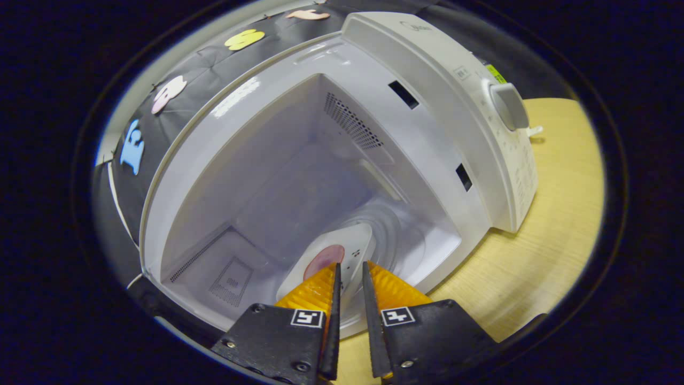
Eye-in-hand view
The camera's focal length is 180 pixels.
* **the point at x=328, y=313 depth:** 6.9 centimetres.
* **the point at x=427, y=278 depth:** 12.4 centimetres.
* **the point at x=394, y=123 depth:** 9.4 centimetres.
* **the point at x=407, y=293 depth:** 8.3 centimetres.
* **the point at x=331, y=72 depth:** 7.7 centimetres.
